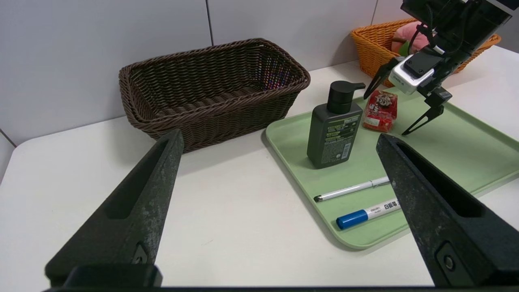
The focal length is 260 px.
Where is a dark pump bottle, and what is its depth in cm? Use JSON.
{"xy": [335, 116], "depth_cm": 34.8}
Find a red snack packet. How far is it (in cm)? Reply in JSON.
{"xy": [379, 117], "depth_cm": 46.6}
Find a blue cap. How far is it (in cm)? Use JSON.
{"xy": [352, 219], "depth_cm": 33.2}
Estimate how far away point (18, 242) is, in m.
0.339
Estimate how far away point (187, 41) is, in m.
0.491
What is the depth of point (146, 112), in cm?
45.0
